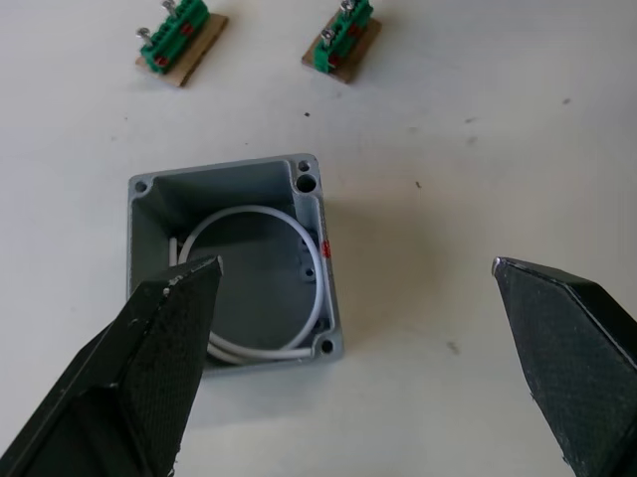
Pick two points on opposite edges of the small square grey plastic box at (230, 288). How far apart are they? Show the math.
True size ~ 7.6 cm
Endpoints: (215, 165), (241, 368)
Apparent size = sqrt((241 - 215)**2 + (368 - 165)**2) = 205 px
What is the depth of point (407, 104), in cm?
20.0
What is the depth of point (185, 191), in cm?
15.8
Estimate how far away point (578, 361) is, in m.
0.070
